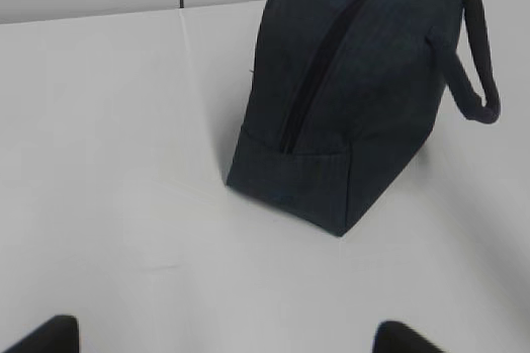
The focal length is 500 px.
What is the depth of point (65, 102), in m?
0.561
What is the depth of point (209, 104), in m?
0.558
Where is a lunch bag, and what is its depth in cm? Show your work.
Location: (348, 96)
Endpoints: (246, 110), (500, 110)
Span in pixels = 500 − 246 = 254 px
Real span ≈ 18.9 cm
Depth = focal length × real span / span in pixels = 500 × 18.9 / 254 = 37.2 cm
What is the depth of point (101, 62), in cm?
61.3
